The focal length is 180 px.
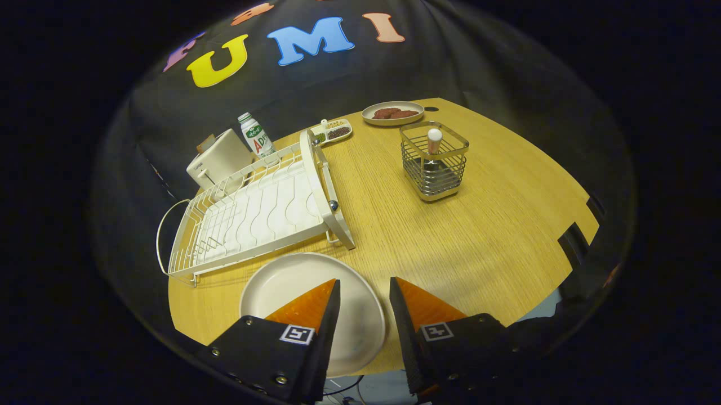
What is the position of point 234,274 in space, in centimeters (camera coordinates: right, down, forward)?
(-24.0, 13.7, 25.6)

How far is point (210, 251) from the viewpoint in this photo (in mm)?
291

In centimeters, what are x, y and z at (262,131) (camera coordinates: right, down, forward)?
(-26.8, -23.6, 39.1)

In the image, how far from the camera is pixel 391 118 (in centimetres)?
51.5

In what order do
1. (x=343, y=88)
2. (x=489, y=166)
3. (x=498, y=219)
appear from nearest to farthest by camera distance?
(x=498, y=219)
(x=489, y=166)
(x=343, y=88)

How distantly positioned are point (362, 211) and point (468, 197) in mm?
169

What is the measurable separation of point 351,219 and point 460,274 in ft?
0.596

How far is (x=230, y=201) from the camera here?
384mm

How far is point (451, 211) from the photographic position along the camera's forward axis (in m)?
0.244

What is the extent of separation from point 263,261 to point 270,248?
0.096 m

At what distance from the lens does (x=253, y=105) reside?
0.574m

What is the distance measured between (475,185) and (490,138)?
22.9 centimetres

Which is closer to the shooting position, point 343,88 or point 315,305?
point 315,305

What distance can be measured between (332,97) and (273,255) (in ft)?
2.583

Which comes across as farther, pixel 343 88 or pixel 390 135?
pixel 343 88

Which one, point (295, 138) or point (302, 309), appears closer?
point (302, 309)

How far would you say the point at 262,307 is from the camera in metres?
0.190

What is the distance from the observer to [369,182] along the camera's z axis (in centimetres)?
33.8

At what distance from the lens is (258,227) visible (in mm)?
299

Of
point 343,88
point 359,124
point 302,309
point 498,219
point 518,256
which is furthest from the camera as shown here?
point 343,88

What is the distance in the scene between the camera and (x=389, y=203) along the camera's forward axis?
0.288 metres

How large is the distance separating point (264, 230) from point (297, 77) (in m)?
0.758

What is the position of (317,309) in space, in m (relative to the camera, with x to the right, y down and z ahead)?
(-0.028, 0.068, 0.093)
